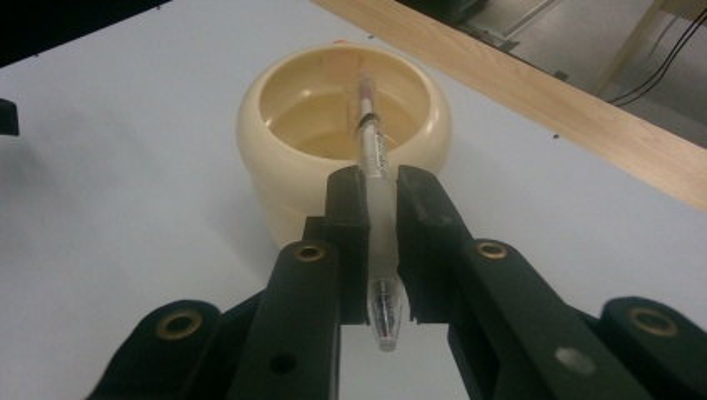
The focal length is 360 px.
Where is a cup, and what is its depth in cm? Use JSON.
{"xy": [322, 65], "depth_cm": 19.6}
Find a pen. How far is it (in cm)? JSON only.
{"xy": [384, 279], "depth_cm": 9.5}
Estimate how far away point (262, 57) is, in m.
0.35
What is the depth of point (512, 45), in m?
1.91
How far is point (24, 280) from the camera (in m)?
0.22
